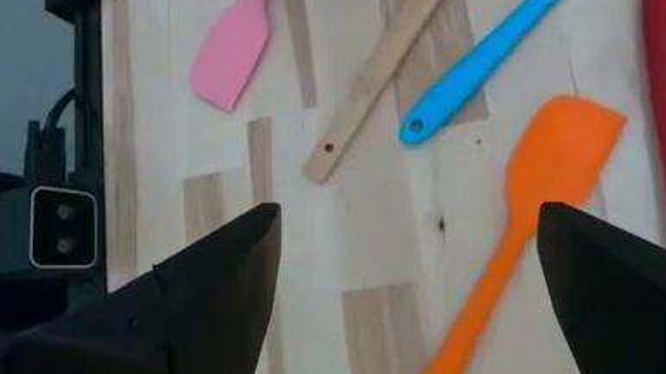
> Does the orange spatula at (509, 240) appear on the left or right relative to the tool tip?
right
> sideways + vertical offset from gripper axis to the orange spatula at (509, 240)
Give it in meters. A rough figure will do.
right by 0.06 m, down by 0.09 m
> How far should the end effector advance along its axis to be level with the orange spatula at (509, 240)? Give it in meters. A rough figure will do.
0.13 m
